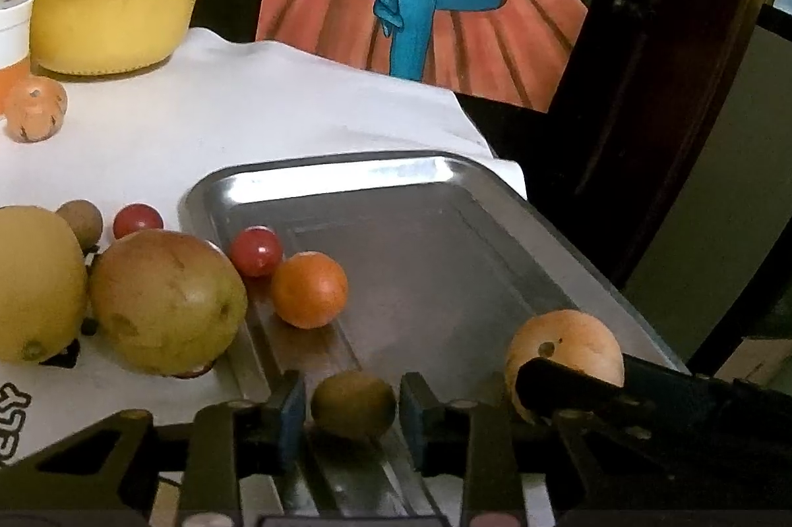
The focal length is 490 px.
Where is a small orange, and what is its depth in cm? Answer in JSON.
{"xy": [308, 286], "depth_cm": 19.6}
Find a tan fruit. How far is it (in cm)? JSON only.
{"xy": [169, 301], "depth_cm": 14.7}
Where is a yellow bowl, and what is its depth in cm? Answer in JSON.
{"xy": [88, 30], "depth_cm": 33.0}
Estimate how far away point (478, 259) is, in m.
0.270
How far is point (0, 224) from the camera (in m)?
0.142
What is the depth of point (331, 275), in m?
0.200
